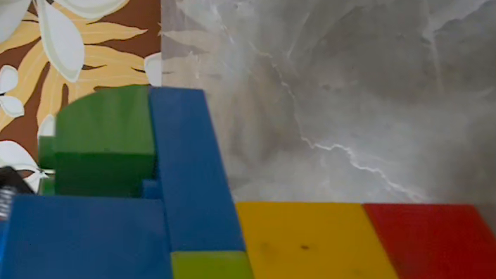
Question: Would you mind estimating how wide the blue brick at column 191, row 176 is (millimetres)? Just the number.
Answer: 19

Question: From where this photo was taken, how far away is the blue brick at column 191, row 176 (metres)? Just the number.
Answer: 0.131

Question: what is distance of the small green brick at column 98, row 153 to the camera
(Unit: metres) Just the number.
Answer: 0.134

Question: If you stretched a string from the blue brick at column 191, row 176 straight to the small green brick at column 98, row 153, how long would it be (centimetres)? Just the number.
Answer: 2.7

